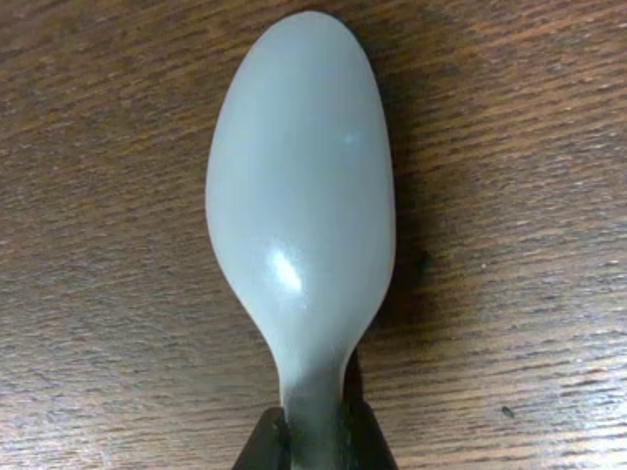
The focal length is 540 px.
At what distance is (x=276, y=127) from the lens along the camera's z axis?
75 mm

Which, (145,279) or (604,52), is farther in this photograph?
(145,279)

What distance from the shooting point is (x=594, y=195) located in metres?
0.082

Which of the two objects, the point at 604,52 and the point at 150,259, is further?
the point at 150,259

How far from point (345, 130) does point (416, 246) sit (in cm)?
2.5

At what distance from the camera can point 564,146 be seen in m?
0.081

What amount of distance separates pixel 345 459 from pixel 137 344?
50 millimetres

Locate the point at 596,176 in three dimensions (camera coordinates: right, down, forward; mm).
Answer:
(42, -9, 81)

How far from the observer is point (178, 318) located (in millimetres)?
101

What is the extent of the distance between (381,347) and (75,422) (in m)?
0.068

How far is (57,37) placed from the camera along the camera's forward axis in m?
0.093

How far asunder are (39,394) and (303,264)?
7.4cm

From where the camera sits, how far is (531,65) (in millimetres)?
80

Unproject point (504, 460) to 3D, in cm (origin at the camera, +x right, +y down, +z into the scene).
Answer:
(3.4, 4.0, 9.5)

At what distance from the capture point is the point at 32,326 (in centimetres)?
10.9

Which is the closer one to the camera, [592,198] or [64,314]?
[592,198]

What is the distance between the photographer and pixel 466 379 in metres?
0.093

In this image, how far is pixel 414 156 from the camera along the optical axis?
0.086 meters

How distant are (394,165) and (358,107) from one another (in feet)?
0.044

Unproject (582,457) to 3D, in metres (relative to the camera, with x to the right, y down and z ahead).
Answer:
(0.046, 0.038, 0.092)
